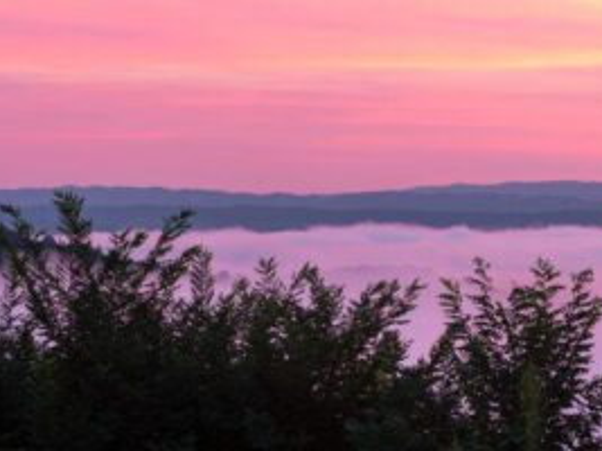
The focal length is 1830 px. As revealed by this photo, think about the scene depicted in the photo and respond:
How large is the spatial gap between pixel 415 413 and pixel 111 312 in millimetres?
1743

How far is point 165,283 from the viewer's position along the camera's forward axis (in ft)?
29.5

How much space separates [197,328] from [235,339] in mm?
213

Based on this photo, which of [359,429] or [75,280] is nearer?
[359,429]

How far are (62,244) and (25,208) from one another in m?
0.31

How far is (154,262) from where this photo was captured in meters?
9.02

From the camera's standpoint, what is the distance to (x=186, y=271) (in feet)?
29.6

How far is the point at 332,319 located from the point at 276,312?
269 millimetres

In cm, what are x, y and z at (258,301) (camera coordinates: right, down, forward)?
(-21, 37, 889)

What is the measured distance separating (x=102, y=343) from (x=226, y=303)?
703mm

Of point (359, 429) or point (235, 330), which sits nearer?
point (359, 429)

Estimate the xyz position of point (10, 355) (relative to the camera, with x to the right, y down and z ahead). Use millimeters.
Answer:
(-1434, 640, 8980)

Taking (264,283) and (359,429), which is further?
(264,283)

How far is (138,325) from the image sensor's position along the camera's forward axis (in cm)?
883

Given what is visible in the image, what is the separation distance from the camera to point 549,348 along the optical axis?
809 cm

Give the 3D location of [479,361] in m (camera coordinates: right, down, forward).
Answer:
(0.78, 0.60, 8.06)

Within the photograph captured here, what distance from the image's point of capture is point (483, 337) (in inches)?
322

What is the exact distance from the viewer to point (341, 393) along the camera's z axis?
8421 mm

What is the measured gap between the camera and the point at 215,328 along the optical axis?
8.72 m

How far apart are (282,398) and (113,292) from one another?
43.4 inches

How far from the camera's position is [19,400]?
336 inches
